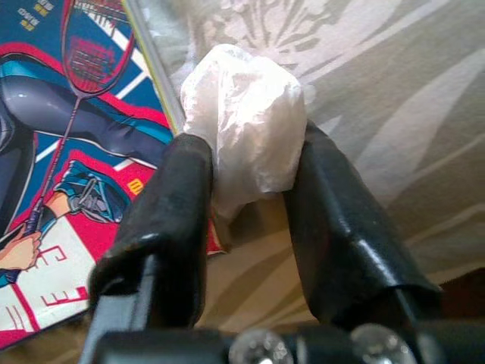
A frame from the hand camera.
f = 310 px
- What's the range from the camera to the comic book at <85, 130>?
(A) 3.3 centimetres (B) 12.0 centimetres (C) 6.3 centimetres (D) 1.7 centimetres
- (B) 12.0 centimetres
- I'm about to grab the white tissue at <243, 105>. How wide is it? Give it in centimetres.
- 3.0 centimetres.
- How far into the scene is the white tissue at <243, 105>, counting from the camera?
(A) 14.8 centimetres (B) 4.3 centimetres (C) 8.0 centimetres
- (C) 8.0 centimetres
